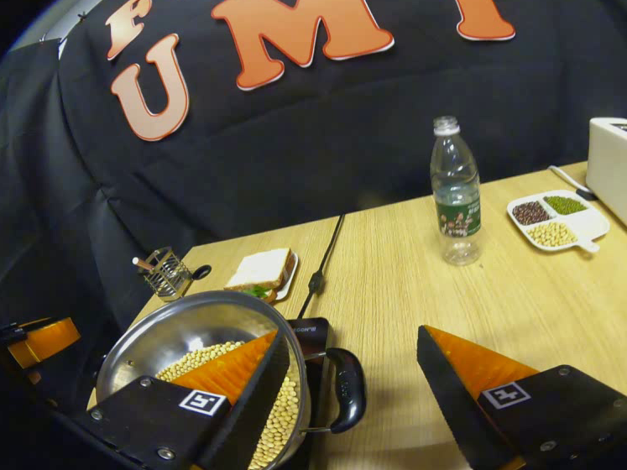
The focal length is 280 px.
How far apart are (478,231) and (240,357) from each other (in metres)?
0.347

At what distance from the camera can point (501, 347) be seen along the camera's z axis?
22.2 centimetres

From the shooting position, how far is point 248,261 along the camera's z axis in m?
0.506

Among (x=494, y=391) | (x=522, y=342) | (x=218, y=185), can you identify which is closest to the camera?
(x=494, y=391)

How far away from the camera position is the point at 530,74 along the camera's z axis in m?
0.362

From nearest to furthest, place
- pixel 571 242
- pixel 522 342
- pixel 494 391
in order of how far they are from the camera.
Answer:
1. pixel 494 391
2. pixel 522 342
3. pixel 571 242

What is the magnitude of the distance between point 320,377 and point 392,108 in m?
0.575

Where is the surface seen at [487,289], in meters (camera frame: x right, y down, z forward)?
(0.233, 0.089, 0.303)

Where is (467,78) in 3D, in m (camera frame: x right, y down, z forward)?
(0.333, -0.393, 0.423)

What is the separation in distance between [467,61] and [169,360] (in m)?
0.823

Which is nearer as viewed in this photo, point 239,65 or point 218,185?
point 239,65

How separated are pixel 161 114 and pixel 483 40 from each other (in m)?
0.836

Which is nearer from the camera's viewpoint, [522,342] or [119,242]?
[522,342]

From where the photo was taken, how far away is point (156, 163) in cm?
67.5

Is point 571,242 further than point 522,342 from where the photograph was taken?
Yes

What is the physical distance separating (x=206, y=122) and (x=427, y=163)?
56.3 cm

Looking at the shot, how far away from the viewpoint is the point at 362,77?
1.552ft

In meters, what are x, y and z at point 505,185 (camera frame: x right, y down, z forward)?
(0.431, -0.122, 0.482)

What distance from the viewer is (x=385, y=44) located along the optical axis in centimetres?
41.2

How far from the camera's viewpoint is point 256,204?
72.6cm

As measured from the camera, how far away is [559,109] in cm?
38.9

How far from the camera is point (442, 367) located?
10.1 cm

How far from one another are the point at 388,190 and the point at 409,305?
1.250ft
